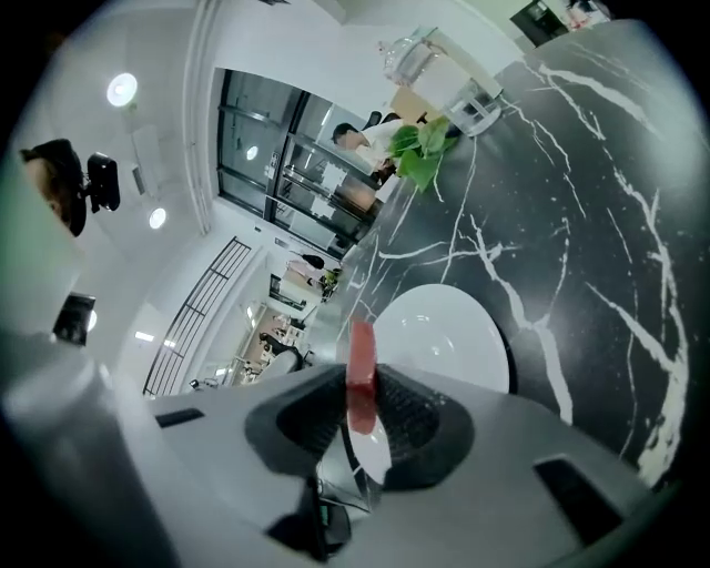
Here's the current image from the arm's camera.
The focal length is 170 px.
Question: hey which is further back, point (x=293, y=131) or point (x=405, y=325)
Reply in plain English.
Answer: Point (x=293, y=131) is the more distant one.

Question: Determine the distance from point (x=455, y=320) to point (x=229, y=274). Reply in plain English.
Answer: Around 5.50 meters.

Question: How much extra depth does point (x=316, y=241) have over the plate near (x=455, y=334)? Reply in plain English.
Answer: 4.44 meters more distance.

